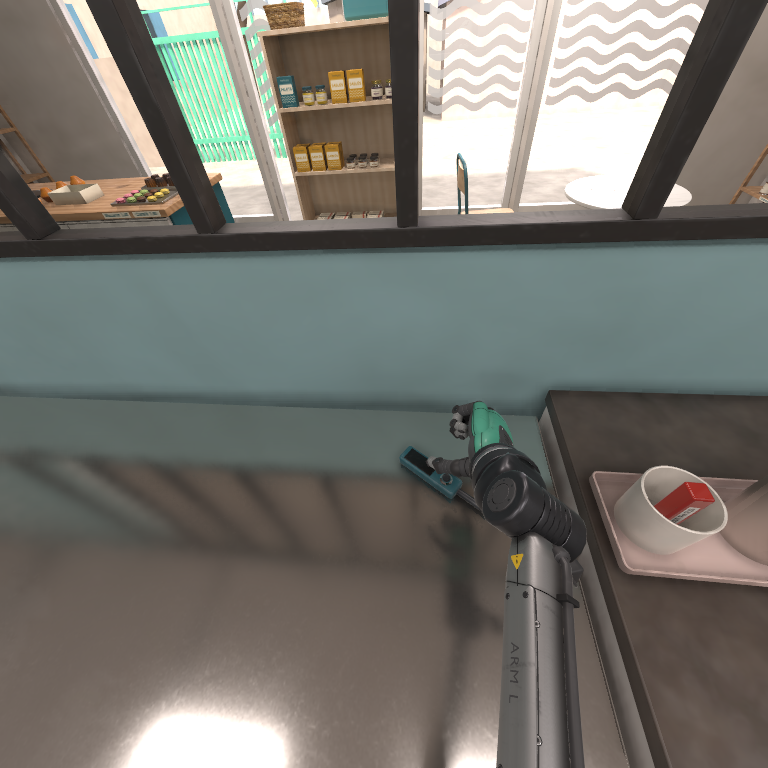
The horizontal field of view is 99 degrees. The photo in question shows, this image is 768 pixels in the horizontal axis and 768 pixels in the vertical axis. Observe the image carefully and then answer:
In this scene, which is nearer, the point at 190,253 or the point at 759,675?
the point at 759,675

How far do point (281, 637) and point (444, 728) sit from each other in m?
0.230

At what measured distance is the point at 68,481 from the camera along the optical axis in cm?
64.6

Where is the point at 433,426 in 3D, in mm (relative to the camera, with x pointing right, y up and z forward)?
(102, -88, 672)

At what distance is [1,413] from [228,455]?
634mm

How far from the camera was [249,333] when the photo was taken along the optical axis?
0.629 metres

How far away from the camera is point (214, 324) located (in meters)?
0.621

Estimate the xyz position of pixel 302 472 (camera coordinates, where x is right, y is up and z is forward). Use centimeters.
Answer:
(-15.6, -16.9, 62.1)

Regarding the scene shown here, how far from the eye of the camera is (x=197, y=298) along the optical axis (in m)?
0.580

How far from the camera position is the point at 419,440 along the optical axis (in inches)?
25.64

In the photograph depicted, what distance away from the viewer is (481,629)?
44.0 cm

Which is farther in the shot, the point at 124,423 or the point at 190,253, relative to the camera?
the point at 124,423

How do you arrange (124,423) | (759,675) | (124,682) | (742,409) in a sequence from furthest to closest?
(124,423) > (742,409) > (124,682) > (759,675)

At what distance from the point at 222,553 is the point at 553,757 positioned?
0.517 meters

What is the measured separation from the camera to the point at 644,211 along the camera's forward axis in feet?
1.305

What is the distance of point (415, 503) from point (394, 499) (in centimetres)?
3.7

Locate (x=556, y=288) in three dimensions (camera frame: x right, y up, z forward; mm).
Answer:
(263, 146, 495)

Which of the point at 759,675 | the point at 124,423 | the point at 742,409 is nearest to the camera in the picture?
the point at 759,675

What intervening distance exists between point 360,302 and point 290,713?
22.36 inches

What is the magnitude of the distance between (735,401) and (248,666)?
913 mm

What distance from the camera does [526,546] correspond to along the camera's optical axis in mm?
237

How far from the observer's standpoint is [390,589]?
1.572 ft

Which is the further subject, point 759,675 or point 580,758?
point 759,675
